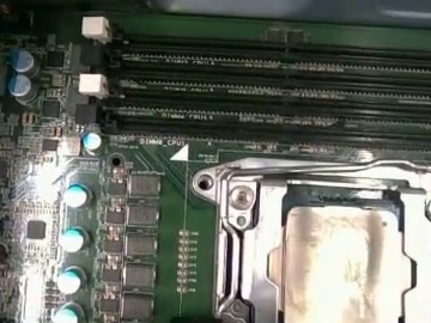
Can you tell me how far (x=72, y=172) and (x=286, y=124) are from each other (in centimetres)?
7.9

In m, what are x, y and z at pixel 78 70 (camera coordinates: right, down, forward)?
(-0.050, -0.034, 0.170)

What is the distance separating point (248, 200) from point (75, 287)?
65 mm

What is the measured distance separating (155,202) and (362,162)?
7.5 centimetres

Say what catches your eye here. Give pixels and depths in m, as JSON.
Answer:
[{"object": "cpu cover", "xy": [244, 193], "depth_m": 0.167}]

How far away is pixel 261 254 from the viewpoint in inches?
6.46

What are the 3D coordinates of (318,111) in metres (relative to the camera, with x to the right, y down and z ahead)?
(0.037, -0.018, 0.176)

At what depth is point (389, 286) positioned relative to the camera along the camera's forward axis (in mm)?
166

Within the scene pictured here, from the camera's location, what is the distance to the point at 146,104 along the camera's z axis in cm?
16.9

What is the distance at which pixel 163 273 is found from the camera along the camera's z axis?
0.542ft

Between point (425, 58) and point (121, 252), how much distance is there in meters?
0.132

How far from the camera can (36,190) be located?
16.3cm

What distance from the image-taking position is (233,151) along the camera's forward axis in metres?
0.173

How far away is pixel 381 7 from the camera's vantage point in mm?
175

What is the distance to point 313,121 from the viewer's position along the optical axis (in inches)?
6.96
